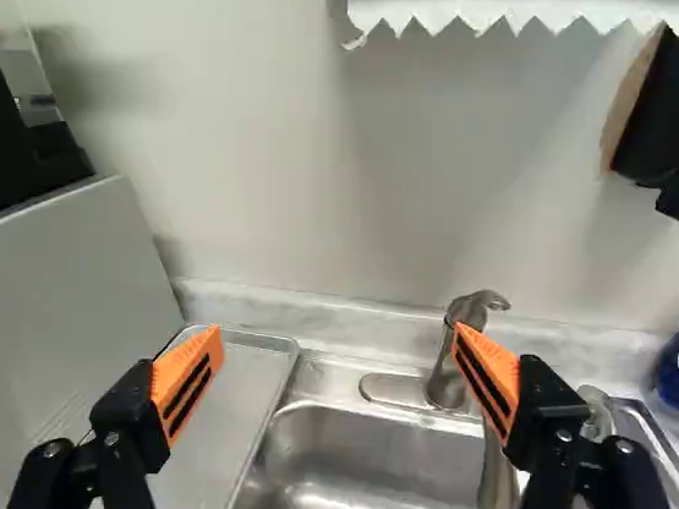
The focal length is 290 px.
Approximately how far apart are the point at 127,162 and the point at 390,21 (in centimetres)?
46.4

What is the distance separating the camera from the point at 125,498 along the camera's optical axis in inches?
3.11

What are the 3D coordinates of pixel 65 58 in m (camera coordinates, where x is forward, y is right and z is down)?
(0.386, -0.379, -0.272)

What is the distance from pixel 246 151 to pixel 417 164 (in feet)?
0.771

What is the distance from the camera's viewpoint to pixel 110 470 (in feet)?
0.283

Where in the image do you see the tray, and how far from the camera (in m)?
(239, 419), 0.400 m

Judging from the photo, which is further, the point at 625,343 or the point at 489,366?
the point at 625,343

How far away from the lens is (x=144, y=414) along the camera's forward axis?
10.5 centimetres

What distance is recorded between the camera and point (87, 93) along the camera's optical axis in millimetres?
407

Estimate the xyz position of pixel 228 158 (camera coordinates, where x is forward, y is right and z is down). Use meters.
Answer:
(0.417, -0.161, -0.139)

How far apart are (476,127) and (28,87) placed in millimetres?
501

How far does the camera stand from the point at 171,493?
1.050 ft

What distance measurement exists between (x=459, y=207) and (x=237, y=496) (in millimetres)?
448

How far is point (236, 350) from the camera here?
0.506 meters

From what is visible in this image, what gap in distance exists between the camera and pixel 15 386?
268mm

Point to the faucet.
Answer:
(447, 357)

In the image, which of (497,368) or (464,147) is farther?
(464,147)

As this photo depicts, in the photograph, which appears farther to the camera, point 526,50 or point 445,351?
point 445,351

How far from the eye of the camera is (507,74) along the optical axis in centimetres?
31.0
